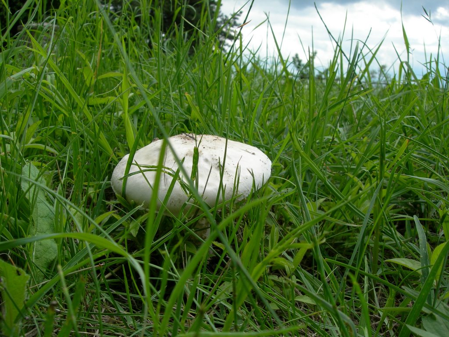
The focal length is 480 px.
How much does the mushroom cap measure along its longest side?
(A) 5.0 inches
(B) 7.7 inches
Answer: (A) 5.0 inches
How far is it from the mushroom cap at pixel (205, 173) over to the broad green leaf at pixel (39, 217)?
(A) 9.3 inches
(B) 17.4 inches
(C) 5.0 inches
(D) 32.4 inches
Answer: (C) 5.0 inches
